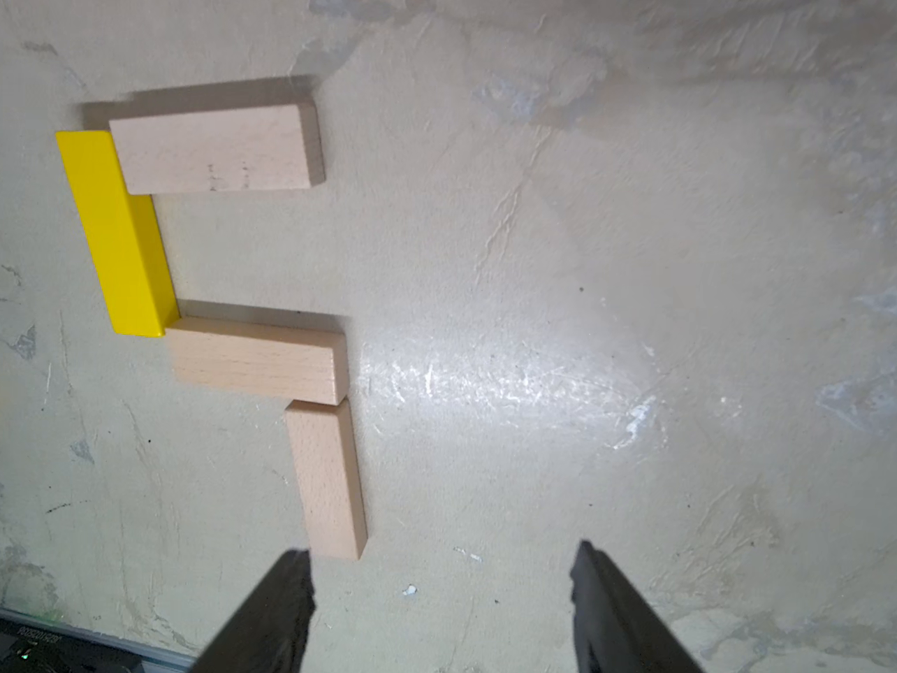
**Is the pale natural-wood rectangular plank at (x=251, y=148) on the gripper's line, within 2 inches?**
no

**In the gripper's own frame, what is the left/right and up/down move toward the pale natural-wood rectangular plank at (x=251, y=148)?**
left by 3.1 inches, up by 2.4 inches

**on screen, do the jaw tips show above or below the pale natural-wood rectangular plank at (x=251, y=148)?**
below

